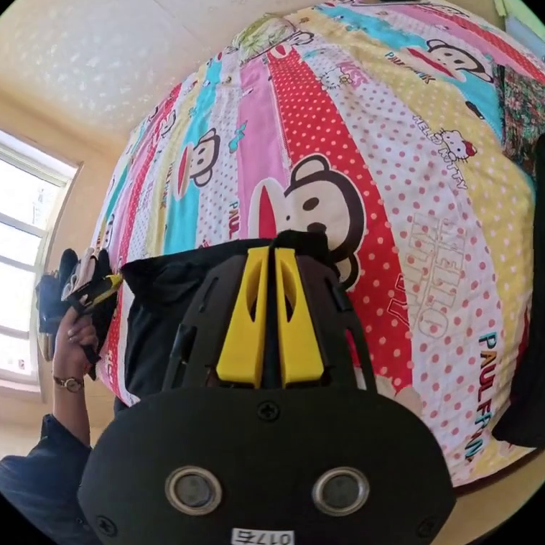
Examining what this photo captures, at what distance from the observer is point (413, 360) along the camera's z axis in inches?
8.13

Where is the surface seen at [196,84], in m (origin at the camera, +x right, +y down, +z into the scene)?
(-0.461, -1.131, 0.826)

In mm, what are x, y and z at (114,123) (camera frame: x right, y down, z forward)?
(-1503, -1374, 1196)

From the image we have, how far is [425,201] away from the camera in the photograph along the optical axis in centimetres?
23.1

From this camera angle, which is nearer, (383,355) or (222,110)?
(383,355)

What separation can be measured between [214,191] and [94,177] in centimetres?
201.9

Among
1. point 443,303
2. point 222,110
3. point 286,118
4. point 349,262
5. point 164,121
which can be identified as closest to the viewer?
point 443,303

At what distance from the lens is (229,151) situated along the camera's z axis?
478 mm

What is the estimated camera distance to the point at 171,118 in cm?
81.3

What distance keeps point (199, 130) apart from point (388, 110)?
24.97 inches

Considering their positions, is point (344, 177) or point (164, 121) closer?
point (344, 177)

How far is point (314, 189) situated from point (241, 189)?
0.582ft

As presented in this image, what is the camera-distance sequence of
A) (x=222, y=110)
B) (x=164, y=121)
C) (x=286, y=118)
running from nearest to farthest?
(x=286, y=118)
(x=222, y=110)
(x=164, y=121)

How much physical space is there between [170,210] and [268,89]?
0.499 meters

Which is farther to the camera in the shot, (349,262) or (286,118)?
(286,118)

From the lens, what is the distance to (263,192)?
1.262 feet

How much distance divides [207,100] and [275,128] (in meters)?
0.578

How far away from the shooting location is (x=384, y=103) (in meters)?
0.272

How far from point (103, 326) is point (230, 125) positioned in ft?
2.959

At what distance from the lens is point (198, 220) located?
47.8 cm

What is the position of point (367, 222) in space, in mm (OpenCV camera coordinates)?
(141, -71, 274)

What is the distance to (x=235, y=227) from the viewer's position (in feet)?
1.335

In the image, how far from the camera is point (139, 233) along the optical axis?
633 mm
